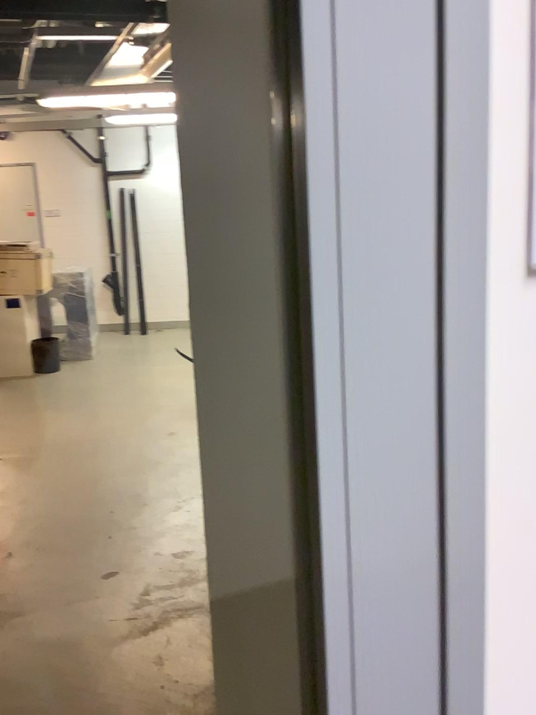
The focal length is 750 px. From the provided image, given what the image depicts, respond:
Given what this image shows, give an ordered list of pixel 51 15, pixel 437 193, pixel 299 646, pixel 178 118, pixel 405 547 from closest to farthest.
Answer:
pixel 437 193, pixel 405 547, pixel 299 646, pixel 178 118, pixel 51 15

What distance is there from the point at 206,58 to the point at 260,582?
2.41 feet

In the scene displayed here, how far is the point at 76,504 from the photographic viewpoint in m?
2.71

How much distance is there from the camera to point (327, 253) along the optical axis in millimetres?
478

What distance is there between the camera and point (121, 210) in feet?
8.43

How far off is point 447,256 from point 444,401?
0.10 m

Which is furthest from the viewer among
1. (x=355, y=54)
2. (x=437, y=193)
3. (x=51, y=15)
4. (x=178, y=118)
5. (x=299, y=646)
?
(x=51, y=15)

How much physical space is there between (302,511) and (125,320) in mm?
2186

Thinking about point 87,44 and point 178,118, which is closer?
point 178,118

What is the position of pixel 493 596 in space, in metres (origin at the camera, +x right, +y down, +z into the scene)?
(0.18, 0.19, 0.59)

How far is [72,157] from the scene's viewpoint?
2.49 meters

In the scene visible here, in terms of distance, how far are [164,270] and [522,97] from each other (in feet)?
7.33

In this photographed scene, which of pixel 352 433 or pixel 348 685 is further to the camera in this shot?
pixel 348 685

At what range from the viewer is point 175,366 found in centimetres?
274

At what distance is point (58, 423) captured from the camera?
8.54 feet

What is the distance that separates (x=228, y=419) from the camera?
1149 millimetres

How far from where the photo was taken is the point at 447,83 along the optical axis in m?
0.49

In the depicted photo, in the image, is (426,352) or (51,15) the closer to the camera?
(426,352)

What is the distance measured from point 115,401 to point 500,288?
227cm

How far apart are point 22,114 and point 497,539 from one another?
2267 mm

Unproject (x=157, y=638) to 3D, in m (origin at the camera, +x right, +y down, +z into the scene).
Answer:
(-0.46, 1.17, 3.16)

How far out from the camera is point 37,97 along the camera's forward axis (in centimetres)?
241

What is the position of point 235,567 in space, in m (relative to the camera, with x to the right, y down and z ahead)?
(-0.05, 0.34, 1.22)
